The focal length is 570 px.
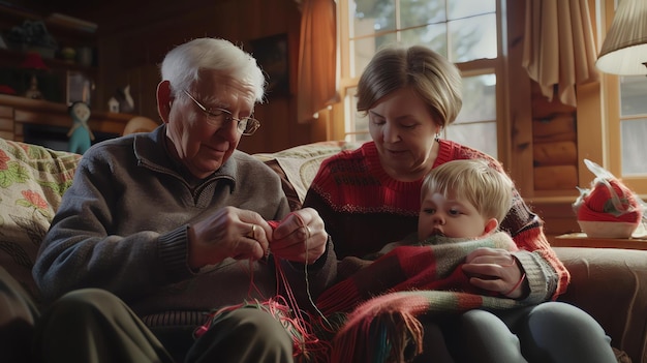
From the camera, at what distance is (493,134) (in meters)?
3.05

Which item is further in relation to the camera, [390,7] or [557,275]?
[390,7]

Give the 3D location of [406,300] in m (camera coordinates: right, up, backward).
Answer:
(0.16, -0.22, -1.06)

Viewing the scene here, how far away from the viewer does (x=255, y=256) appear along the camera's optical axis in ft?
3.44

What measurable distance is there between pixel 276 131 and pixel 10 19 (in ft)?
9.18

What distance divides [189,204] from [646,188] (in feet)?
7.29

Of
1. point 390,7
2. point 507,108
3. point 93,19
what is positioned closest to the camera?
point 507,108

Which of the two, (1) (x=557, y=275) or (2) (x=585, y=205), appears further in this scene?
(2) (x=585, y=205)

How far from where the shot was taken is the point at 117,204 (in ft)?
4.00

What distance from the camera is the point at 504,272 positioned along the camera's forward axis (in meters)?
1.23

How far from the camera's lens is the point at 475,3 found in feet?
10.3

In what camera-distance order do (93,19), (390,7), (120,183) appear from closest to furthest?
(120,183)
(390,7)
(93,19)

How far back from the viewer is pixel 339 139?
11.5 ft

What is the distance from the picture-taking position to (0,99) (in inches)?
149

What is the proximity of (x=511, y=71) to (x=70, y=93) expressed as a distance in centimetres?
376

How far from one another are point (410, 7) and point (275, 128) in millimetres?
1215

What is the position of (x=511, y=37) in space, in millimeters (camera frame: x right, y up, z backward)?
(953, 730, -2875)

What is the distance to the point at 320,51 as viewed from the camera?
3.37 meters

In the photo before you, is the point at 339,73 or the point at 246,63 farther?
the point at 339,73

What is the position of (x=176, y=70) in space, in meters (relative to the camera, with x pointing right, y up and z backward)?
(-0.34, 0.26, -1.31)

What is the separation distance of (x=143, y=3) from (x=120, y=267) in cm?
464

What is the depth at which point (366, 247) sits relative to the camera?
153 centimetres

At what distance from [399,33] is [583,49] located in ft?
3.70
